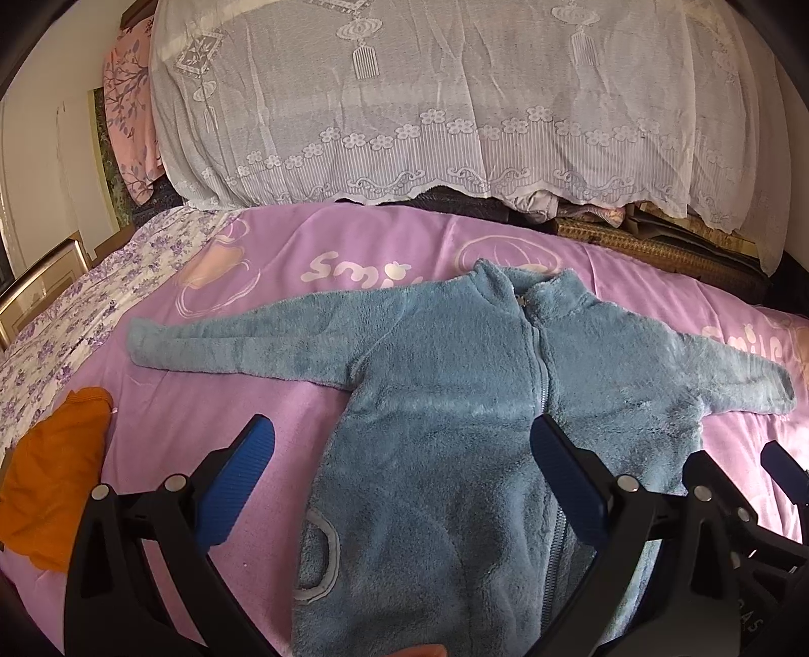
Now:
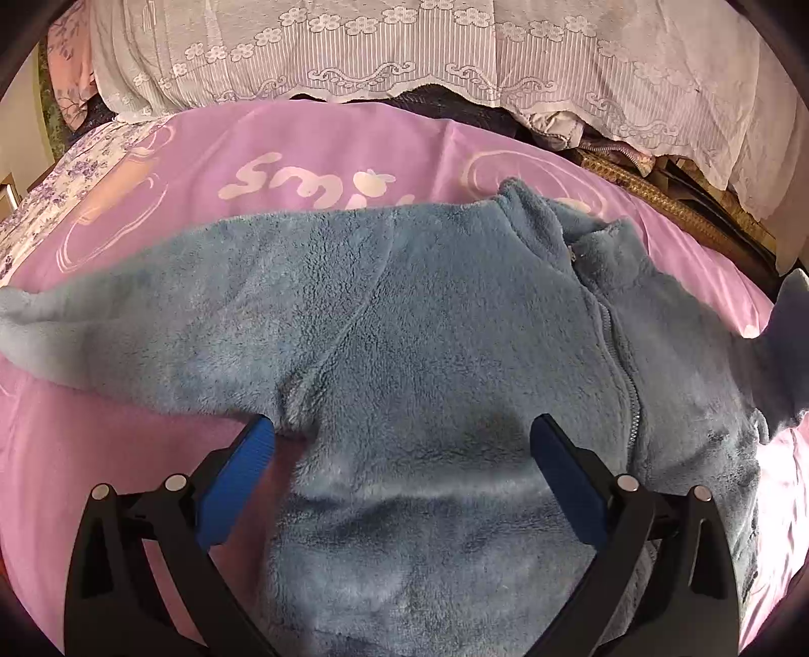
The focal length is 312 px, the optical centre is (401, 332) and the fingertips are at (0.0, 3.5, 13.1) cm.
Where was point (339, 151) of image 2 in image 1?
[375, 250]
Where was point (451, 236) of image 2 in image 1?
[439, 299]
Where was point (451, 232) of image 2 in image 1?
[440, 297]
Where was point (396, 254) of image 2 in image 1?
[407, 311]
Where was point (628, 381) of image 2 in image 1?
[543, 366]
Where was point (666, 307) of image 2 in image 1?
[600, 324]
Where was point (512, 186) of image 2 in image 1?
[480, 264]
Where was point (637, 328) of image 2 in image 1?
[563, 339]
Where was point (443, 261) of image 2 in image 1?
[434, 313]
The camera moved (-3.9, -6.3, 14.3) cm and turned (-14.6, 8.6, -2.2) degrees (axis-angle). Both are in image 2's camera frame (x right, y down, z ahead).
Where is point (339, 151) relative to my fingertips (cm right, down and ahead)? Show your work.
Same point in image 1: (375, 250)
Lens distortion: too large to triangulate
Estimated depth: about 26.1 cm
Right of the camera: about -6.0 cm
Down from the camera: about -17.4 cm
From the fingertips = (right, down, depth) - fingertips = (-6.0, -17.4, 26.1) - (0.0, 3.5, 13.1) = (-6.0, -20.9, 13.0) cm
Between the fingers? no
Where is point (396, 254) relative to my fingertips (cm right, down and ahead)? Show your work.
Same point in image 1: (407, 311)
Lens distortion: small
Without the rotation = (407, 311) rotated by (14.6, -8.6, 2.2) degrees = (361, 227)
Disparity in x = 361 - 396 = -35 px
Pixels from centre = 361 - 401 = -40 px
Depth = (focal length * move right - pixels from centre * move ahead) / disparity = (312 * (-3.9) - (-40) * 14.3) / (-35) = (-1216.8 - (-572)) / (-35) = -644.8 / (-35) = 18.4 cm
Right of the camera = (x - centre x) * depth / focal length = (396 - 401) * 18.4 / 312 = -0.3 cm
Down from the camera = (y - centre y) * depth / focal length = (254 - 332) * 18.4 / 312 = -4.6 cm
From the fingertips = (right, down, depth) - fingertips = (-0.3, -4.6, 18.4) - (0.0, 3.5, 13.1) = (-0.3, -8.1, 5.3) cm
Between the fingers? no
